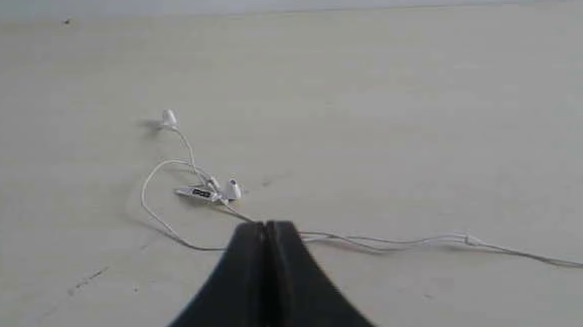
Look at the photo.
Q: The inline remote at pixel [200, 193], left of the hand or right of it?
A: left
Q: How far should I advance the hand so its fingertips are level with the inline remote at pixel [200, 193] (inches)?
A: around 9.7 in
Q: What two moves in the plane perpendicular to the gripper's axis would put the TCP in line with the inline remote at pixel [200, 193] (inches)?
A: 1.9 in to the left / 4.5 in down
